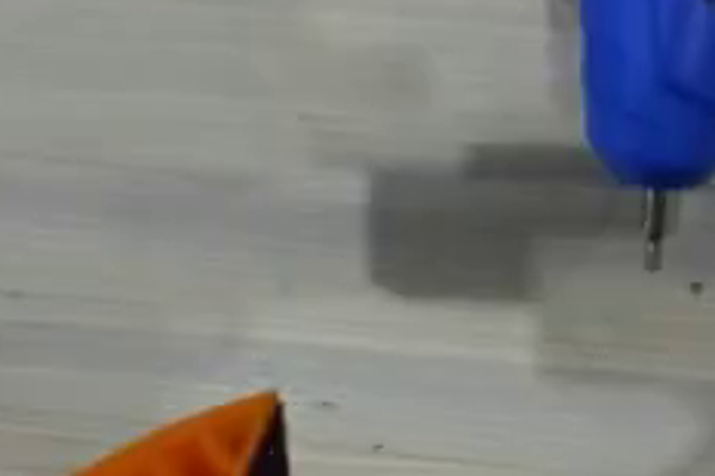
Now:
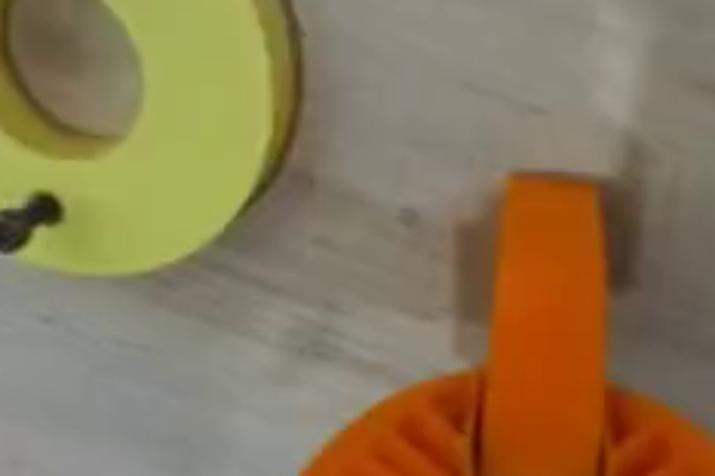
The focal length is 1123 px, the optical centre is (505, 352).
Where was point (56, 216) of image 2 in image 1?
out of view
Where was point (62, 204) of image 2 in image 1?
out of view
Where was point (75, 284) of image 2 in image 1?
out of view
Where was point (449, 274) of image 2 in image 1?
out of view
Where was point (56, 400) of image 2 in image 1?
out of view
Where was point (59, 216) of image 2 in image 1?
out of view
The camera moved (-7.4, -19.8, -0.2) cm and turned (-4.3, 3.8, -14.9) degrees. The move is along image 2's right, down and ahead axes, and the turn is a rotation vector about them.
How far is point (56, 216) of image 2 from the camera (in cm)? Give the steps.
Match in image 1: out of view, so can't triangulate
Depth by eye ~ 23.4 cm
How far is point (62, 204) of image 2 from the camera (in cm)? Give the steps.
Match in image 1: out of view, so can't triangulate
Depth by eye ~ 23.5 cm
